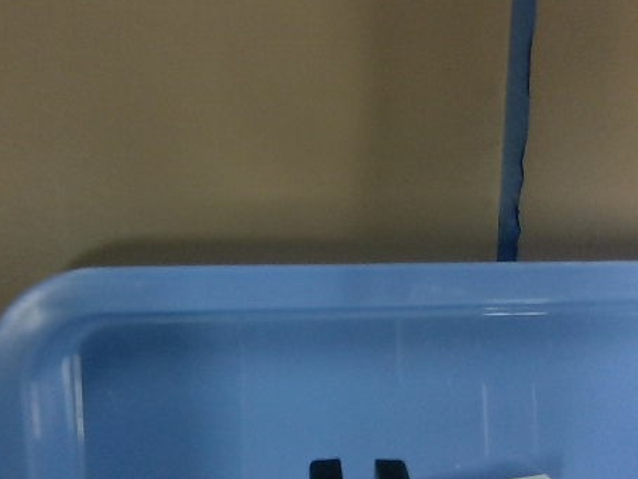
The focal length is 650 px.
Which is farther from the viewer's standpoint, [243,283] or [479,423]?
[479,423]

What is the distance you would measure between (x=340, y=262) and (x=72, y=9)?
0.417 ft

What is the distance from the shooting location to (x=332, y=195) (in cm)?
24.4

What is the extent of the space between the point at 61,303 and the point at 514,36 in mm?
188

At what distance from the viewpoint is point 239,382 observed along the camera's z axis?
0.244 m

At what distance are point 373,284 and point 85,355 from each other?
4.06 inches

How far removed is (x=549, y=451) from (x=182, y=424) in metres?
0.154

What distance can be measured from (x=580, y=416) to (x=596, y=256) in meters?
0.068

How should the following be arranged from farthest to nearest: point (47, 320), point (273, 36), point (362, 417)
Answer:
point (362, 417) > point (273, 36) > point (47, 320)

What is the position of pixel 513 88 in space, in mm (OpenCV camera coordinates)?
(74, -58, 253)

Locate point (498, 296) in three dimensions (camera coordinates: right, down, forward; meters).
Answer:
(0.063, 0.020, 0.230)

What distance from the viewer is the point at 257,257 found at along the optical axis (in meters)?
0.241

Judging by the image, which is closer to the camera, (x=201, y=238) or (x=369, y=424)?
(x=201, y=238)

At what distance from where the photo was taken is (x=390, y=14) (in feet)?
0.785

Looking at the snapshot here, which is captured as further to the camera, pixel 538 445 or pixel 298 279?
pixel 538 445

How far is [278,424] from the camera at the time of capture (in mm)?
250

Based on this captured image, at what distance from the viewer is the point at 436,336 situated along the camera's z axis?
0.847 ft

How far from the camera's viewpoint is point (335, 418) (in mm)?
254

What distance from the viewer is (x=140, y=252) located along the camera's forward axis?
0.232 m

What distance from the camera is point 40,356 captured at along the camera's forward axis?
20.0 centimetres

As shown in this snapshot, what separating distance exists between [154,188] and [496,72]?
13.4 cm

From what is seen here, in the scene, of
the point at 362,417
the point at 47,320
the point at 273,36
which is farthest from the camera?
the point at 362,417

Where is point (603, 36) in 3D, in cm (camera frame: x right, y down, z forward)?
(11.0, -7.9, 25.7)
